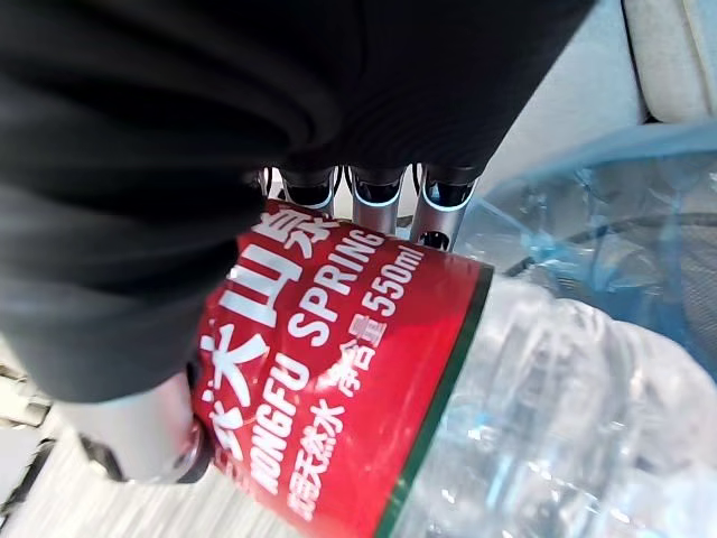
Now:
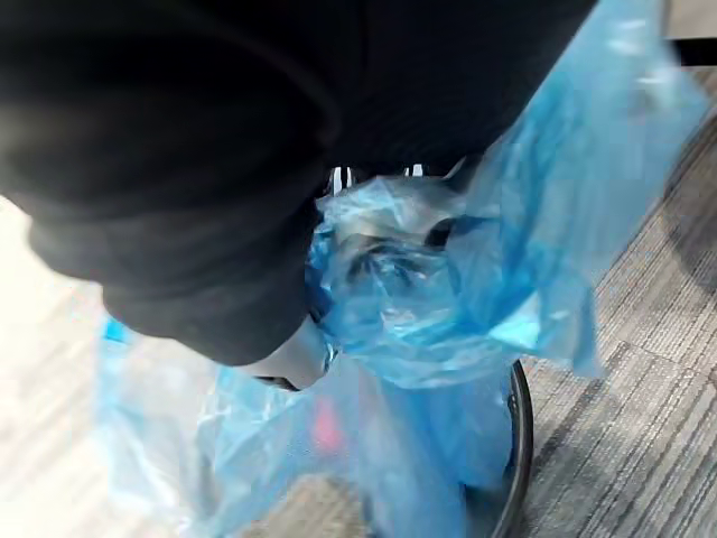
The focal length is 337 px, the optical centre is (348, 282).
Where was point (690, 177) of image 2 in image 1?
out of view
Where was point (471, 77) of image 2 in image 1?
on the gripper
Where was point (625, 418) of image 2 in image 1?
out of view
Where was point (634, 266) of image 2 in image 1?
out of view
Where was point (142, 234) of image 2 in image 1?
moved
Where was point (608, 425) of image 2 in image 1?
out of view
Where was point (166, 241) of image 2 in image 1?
moved
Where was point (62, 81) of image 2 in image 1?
on the gripper
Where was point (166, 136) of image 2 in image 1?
on the gripper
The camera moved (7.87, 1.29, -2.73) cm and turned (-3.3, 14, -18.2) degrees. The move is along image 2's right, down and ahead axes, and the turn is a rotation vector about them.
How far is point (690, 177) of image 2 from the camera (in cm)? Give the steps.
In image 1: out of view, so can't triangulate
Depth by eye ≈ 43.7 cm
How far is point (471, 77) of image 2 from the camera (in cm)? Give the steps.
In image 1: it moves with the camera, so can't triangulate
Depth by eye ≈ 6.6 cm
